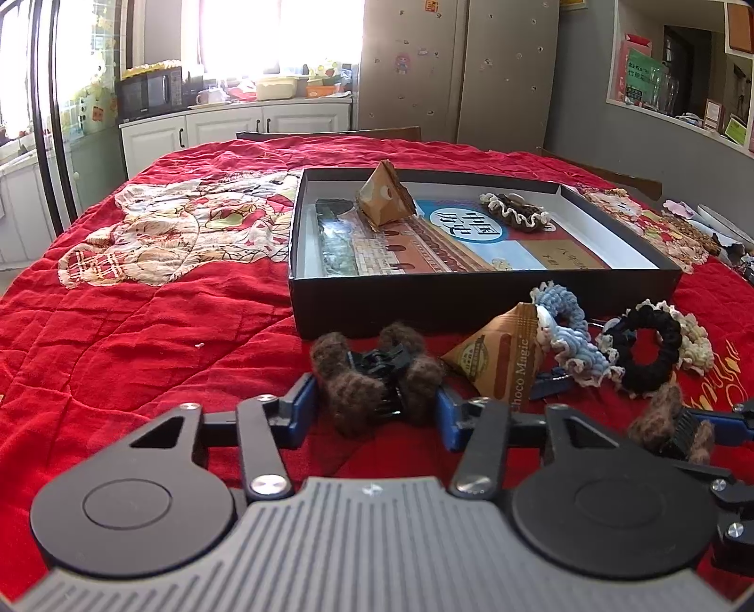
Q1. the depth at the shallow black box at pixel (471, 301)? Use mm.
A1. About 194 mm from the camera.

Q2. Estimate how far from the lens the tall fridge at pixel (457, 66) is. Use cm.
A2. Depth: 123.8 cm.

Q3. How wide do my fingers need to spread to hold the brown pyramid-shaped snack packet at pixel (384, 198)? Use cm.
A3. My estimate is 4.4 cm.

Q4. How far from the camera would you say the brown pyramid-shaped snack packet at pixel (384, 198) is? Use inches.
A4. It's roughly 11.4 in from the lens.

